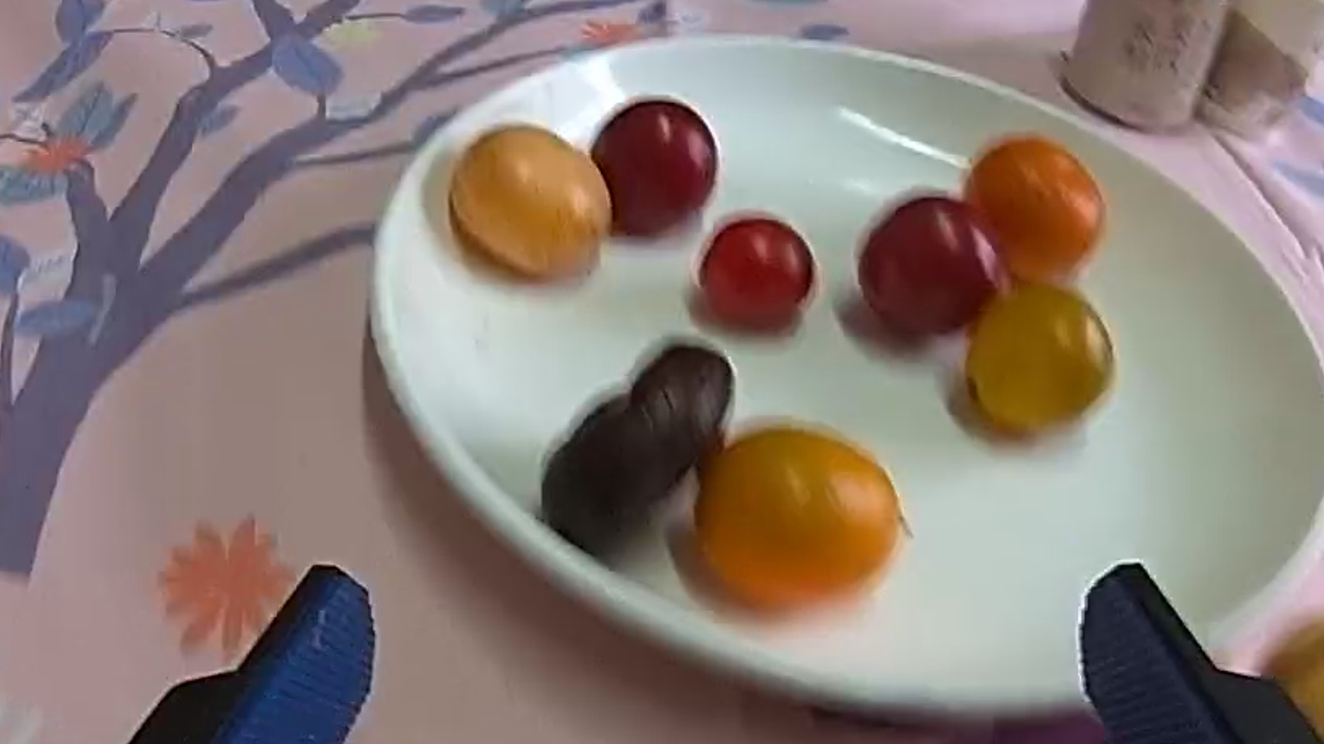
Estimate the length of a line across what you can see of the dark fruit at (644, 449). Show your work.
Actual span ≈ 2.1 cm
Edges: (596, 406), (680, 481)
Span in pixels = √((680 - 596)² + (481 - 406)²) = 113 px
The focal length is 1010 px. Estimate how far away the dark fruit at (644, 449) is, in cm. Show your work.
Depth = focal length × actual span / span in pixels = 1010 × 2.1 / 113 = 18.8 cm
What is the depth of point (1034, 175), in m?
0.28
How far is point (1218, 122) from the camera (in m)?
0.43
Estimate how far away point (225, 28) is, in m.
0.37
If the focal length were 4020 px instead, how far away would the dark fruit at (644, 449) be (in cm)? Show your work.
Depth = focal length × actual span / span in pixels = 4020 × 2.1 / 113 = 74.7 cm
